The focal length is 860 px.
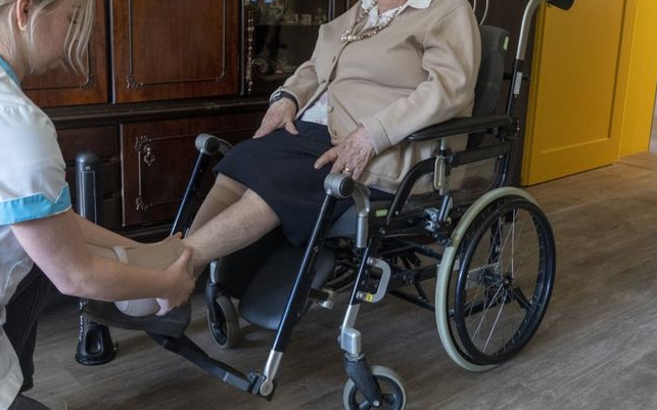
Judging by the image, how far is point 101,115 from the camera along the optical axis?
2448mm

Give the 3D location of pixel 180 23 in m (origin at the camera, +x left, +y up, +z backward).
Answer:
(0.45, 0.56, -2.62)

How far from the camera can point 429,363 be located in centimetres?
235

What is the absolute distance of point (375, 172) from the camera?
6.91ft

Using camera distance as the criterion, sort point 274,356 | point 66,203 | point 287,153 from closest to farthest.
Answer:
1. point 66,203
2. point 274,356
3. point 287,153

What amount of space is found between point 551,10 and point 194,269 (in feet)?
9.41

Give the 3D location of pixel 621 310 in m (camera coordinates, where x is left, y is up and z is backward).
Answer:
(-0.95, -0.34, -2.81)

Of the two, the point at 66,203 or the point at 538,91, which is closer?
the point at 66,203

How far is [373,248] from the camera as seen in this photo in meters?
1.99

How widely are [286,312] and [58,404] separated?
1.98ft

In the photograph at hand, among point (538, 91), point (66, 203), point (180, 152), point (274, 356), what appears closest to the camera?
point (66, 203)

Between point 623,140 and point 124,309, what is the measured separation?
4.19 meters

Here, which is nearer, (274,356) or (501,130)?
(274,356)

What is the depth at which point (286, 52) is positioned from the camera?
121 inches

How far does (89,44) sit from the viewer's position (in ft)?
8.03

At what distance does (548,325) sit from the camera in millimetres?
2646

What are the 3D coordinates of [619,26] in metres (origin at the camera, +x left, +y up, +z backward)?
(-1.62, 1.00, -4.84)

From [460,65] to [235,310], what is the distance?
90cm

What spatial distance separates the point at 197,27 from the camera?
2660mm

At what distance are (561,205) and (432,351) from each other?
6.30 ft

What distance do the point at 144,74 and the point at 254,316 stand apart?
3.08 feet

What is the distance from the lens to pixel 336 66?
7.86 ft
